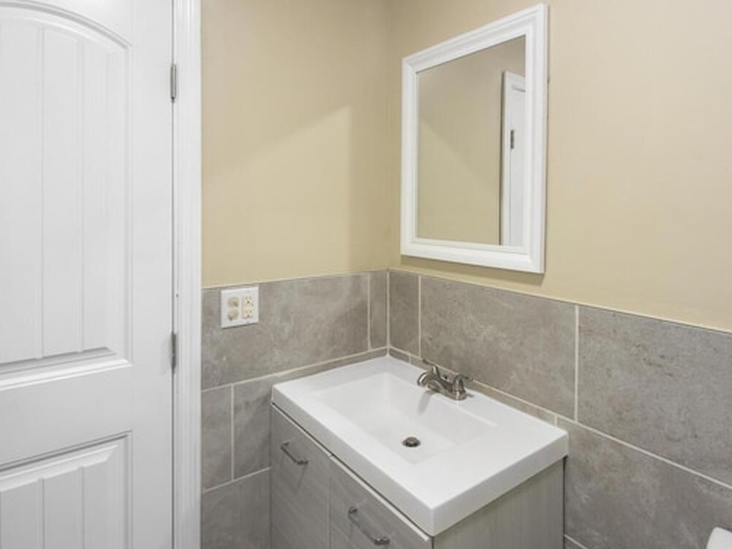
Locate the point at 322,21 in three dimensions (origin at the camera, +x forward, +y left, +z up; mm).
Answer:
(1619, 142, 846)

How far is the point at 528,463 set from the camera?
109 cm

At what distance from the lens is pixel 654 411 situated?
3.33ft

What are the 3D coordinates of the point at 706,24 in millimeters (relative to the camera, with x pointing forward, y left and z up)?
(921, -685, 503)

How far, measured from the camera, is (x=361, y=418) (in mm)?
1567

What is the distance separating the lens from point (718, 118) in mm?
907

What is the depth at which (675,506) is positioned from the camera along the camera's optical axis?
974mm

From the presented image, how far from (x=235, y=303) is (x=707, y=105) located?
1291mm

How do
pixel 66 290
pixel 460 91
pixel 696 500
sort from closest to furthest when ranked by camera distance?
pixel 696 500 < pixel 66 290 < pixel 460 91

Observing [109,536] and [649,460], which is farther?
[109,536]

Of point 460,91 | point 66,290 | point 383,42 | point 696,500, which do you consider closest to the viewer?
point 696,500

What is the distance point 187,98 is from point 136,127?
6.3 inches

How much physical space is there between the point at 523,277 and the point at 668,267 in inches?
15.1

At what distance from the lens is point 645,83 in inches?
40.3

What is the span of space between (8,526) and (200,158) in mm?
1038

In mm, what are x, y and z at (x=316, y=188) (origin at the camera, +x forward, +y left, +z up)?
(1632, 164, 290)

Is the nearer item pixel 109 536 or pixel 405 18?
pixel 109 536

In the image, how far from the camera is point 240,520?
4.98ft

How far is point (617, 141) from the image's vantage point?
1081 mm

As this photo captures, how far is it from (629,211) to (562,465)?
2.17 ft

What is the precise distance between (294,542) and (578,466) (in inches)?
33.6

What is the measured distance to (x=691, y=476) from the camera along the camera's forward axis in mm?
949

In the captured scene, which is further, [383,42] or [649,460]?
[383,42]
